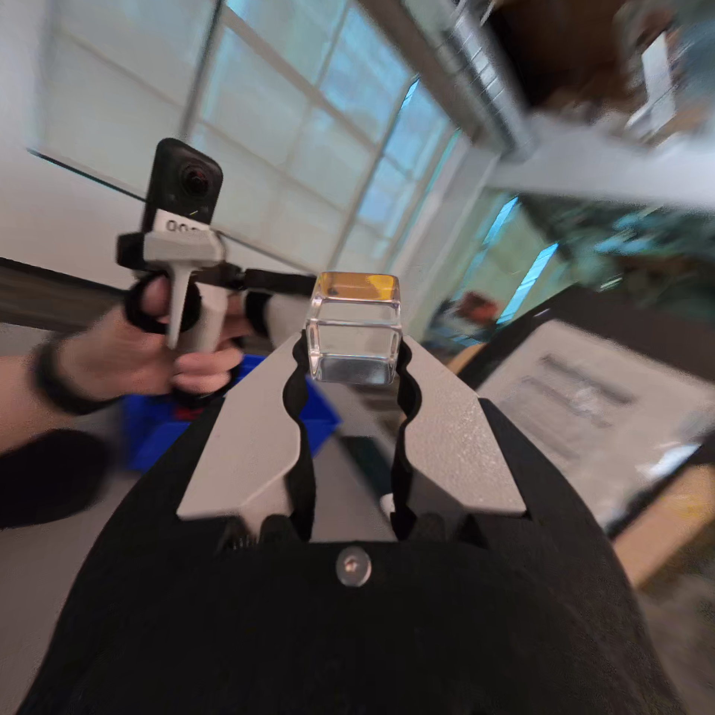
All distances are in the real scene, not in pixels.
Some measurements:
Question: how far apart the spot at pixel (x=687, y=508) and the spot at pixel (x=0, y=648)
Answer: 0.62 m

Question: From the camera's point of view, is the spot at pixel (x=187, y=19) more than 4 m away? Write 1 for yes and 0 for no.
Answer: 0

Question: camera to the spot at pixel (x=439, y=188) distance pls
Answer: 3.42 m

Question: Camera distance of the spot at pixel (x=0, y=648)?
Answer: 0.22 m

